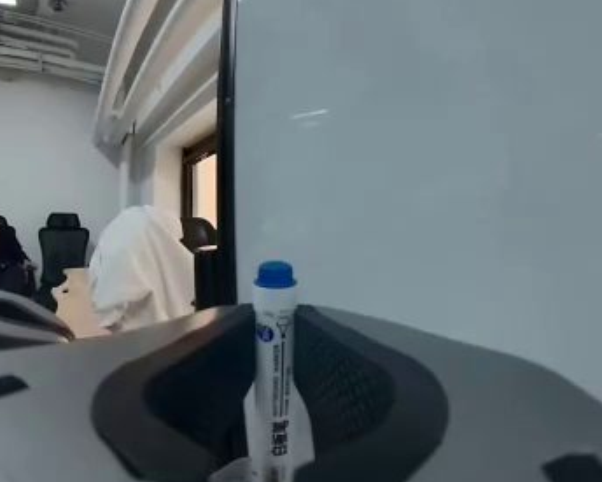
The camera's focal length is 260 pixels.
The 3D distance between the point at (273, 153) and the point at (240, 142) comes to 0.04 m.
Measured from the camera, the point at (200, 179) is 2.10 m away.
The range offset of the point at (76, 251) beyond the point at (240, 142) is 1.93 m.
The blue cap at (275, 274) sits 0.11 m from the camera.
